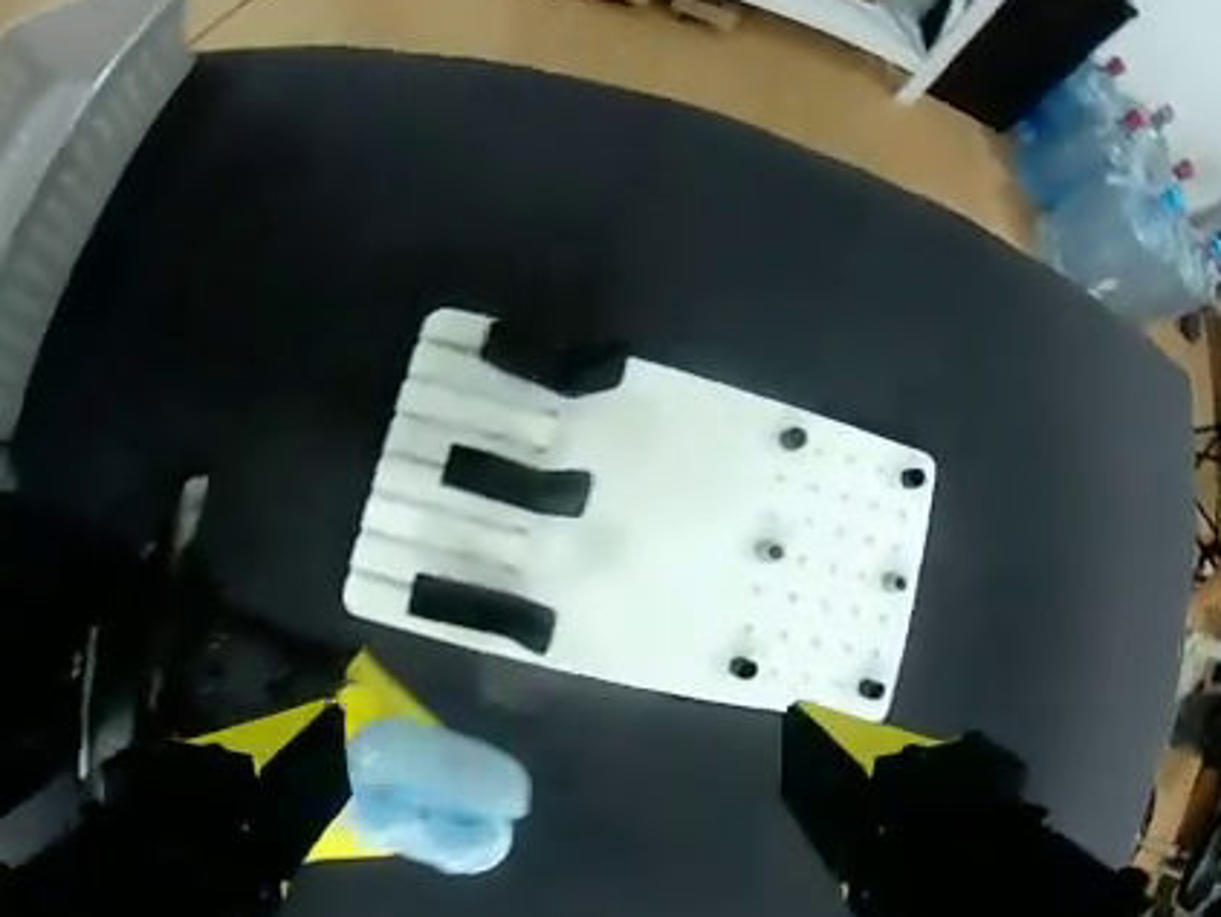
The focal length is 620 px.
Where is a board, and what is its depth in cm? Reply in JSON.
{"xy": [716, 551], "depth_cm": 30.0}
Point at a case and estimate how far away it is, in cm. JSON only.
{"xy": [438, 796], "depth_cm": 13.9}
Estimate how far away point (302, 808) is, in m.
0.081
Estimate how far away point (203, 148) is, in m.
0.299
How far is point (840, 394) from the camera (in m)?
0.323
